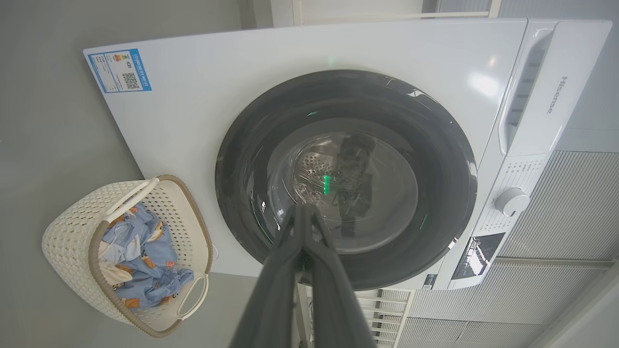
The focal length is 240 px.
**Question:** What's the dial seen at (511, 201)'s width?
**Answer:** roughly 0.052 meters

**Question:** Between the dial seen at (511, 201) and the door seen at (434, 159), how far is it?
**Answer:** roughly 0.178 meters

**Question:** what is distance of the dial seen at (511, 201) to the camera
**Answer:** roughly 0.414 meters

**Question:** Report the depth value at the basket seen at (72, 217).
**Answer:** roughly 0.345 meters

